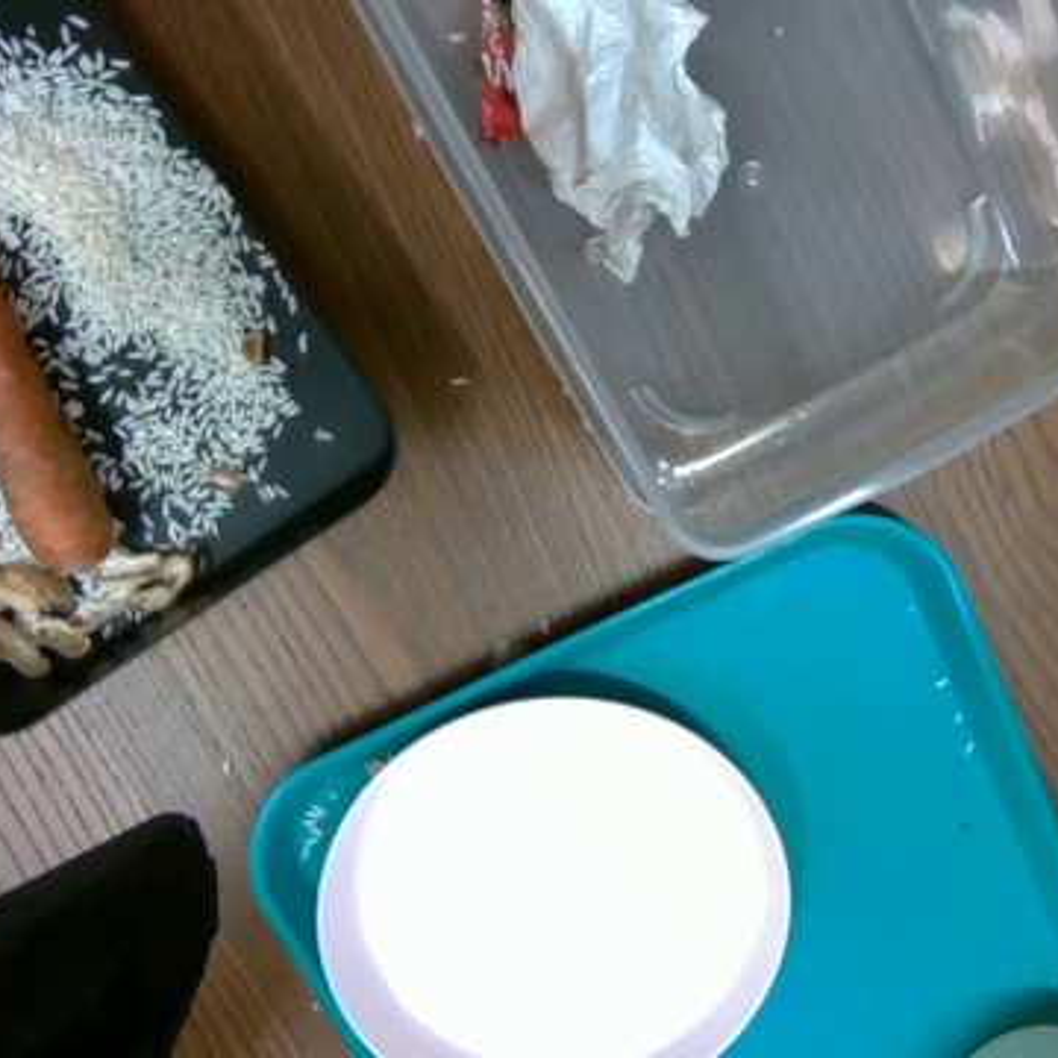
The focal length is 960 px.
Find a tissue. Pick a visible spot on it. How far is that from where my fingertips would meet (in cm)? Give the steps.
Where the fingertips would meet: pixel (663, 870), depth: about 9.5 cm
Tissue: pixel (627, 136), depth: about 30.0 cm
Forward = object depth - fingertip depth = 30.0 - 9.5 = 20.5 cm
Right of the fingertips: about -1.3 cm
Down from the fingertips: about -15.8 cm
Total distance = sqrt(forward^2 + right^2 + down^2) = sqrt(20.5^2 + (-1.3)^2 + (-15.8)^2) = 25.9 cm
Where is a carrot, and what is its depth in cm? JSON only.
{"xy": [39, 465], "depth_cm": 31.8}
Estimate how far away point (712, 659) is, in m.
0.387
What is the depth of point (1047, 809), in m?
0.404
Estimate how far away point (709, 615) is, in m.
0.383
